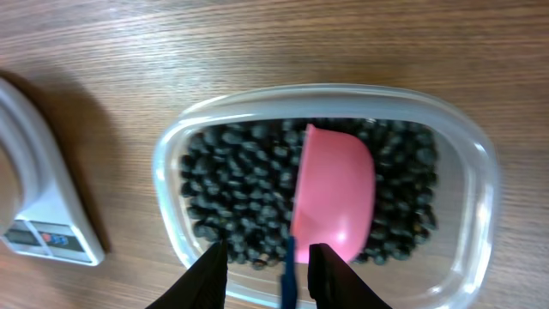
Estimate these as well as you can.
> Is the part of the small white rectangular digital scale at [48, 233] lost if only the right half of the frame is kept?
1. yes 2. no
1
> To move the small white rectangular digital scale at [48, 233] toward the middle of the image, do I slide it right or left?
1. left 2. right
2
